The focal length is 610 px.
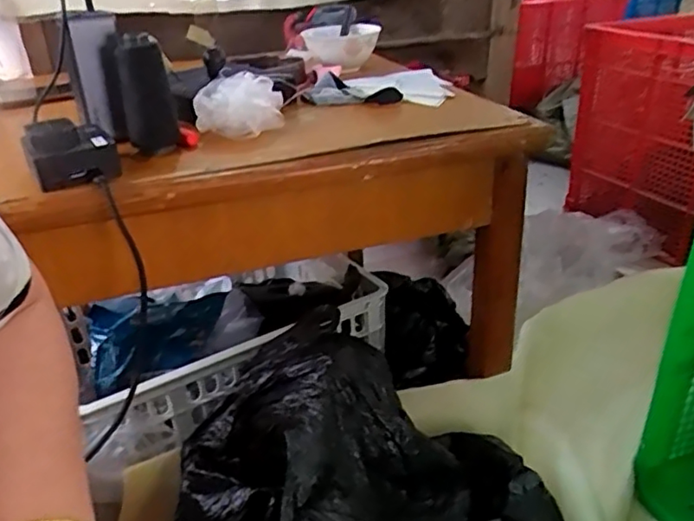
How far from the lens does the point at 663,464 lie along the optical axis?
2.869 feet

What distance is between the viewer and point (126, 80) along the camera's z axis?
1.946 feet

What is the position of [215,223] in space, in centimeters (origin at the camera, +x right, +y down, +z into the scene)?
(-12.9, -3.6, 59.7)

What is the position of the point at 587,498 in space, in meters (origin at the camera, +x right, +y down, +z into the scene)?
(0.328, 0.324, 0.827)

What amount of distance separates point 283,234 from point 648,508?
2.281 feet

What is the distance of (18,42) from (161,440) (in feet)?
2.338

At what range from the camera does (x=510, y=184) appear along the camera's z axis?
716 millimetres

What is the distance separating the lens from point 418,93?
800 millimetres

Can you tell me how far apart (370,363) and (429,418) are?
0.206 meters

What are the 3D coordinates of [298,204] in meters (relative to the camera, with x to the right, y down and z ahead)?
(-0.049, -0.056, 0.607)

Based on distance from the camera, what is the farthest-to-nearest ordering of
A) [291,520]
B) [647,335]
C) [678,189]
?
[678,189], [647,335], [291,520]

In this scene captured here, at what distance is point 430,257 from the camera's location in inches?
60.52

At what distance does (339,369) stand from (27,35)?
0.833 m

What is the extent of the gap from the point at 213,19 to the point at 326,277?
0.536 m

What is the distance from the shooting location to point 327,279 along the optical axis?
3.647 feet

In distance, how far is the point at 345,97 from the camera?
2.556 feet

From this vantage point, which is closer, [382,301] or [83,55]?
[83,55]

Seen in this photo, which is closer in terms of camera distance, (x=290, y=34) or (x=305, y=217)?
(x=305, y=217)

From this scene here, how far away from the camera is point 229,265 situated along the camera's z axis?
1.989 ft

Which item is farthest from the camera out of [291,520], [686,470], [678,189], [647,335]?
[678,189]

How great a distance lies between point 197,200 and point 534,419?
2.160 feet

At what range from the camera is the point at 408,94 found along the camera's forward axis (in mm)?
802
